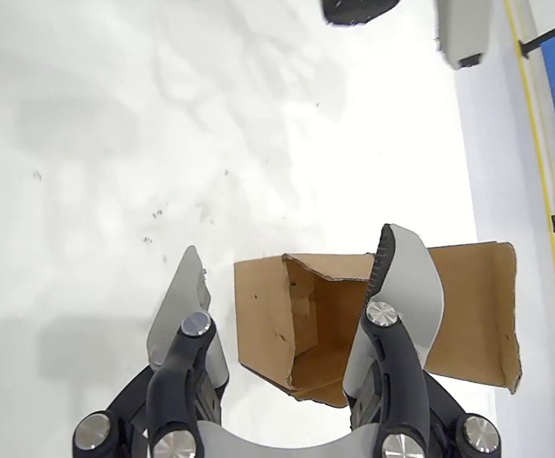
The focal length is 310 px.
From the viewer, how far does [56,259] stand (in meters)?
0.21

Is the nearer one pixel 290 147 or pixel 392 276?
pixel 392 276

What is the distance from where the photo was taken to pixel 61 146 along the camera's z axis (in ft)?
0.71

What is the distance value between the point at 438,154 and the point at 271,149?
26.1 cm

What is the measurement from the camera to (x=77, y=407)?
0.20m

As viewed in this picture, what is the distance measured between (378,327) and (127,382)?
203 millimetres

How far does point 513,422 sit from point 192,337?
2.25 m

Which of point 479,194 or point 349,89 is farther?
point 479,194

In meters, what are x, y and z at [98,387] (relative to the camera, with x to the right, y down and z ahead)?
(-0.118, 0.104, 0.205)

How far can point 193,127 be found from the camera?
0.26m

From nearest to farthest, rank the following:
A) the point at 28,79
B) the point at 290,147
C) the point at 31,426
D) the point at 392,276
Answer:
the point at 392,276 → the point at 31,426 → the point at 28,79 → the point at 290,147

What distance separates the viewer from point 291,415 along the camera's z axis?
0.864 feet

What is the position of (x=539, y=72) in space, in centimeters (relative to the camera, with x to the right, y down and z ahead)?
(193.6, -117.9, 207.6)

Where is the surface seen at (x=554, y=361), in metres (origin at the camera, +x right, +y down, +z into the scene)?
(1.895, 0.910, 1.847)

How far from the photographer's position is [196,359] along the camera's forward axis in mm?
78

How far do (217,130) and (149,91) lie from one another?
57mm

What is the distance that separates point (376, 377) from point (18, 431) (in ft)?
0.74

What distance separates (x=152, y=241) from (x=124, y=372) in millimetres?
91

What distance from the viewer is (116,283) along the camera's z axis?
21.9cm

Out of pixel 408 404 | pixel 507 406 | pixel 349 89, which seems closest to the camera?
pixel 408 404

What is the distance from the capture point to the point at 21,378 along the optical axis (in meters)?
0.19

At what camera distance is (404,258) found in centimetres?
9.3

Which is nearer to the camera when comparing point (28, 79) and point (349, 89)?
point (28, 79)
